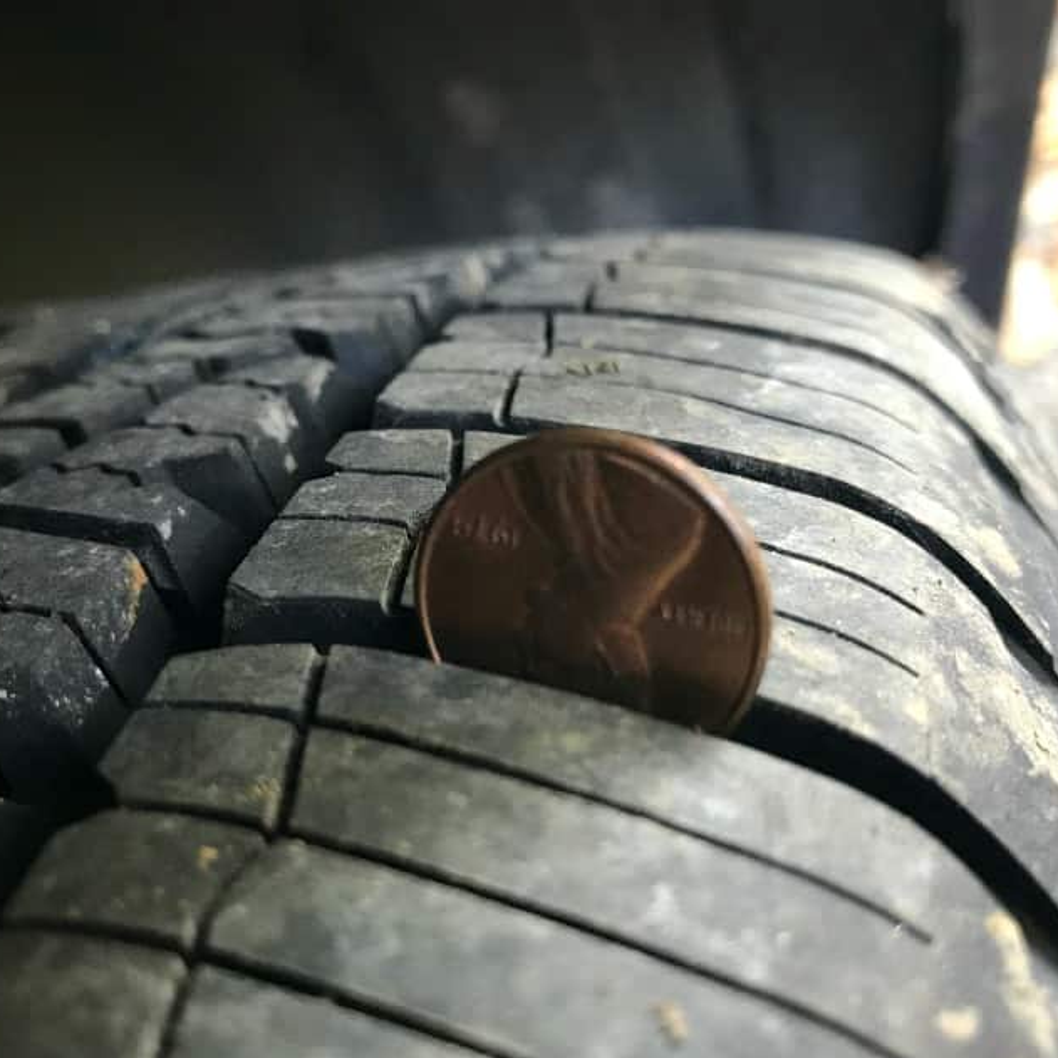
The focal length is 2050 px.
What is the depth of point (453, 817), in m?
0.10
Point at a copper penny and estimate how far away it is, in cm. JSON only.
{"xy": [601, 575], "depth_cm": 10.7}
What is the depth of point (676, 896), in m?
0.10
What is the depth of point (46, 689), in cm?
11.9
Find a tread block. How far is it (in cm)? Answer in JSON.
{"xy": [790, 575], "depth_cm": 12.0}
